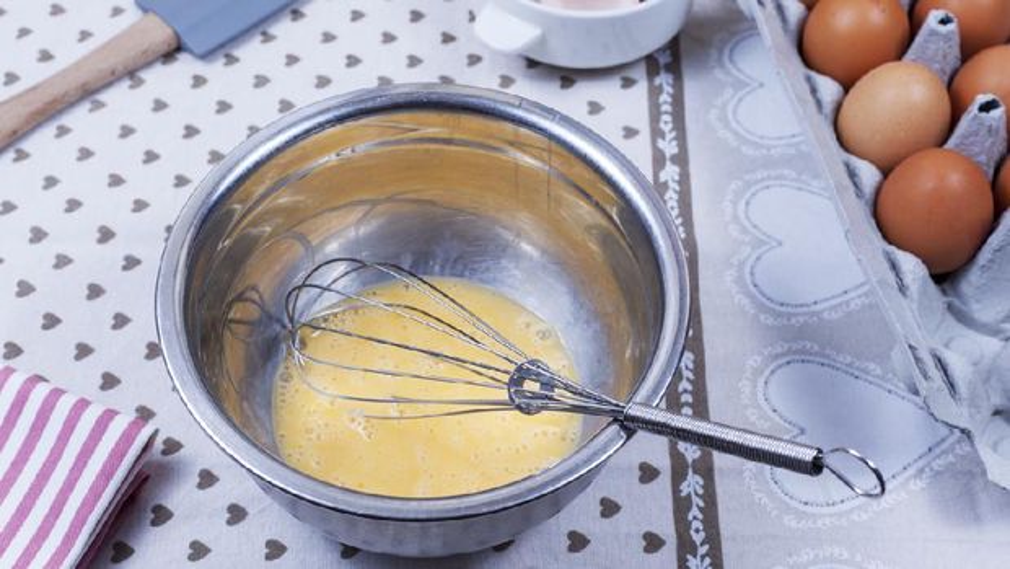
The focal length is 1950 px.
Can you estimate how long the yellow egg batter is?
11.9 centimetres

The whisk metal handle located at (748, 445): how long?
8.7 centimetres

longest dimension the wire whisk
24.4 centimetres

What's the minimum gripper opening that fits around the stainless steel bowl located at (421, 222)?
20.5 centimetres

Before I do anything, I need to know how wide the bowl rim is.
19.2 centimetres

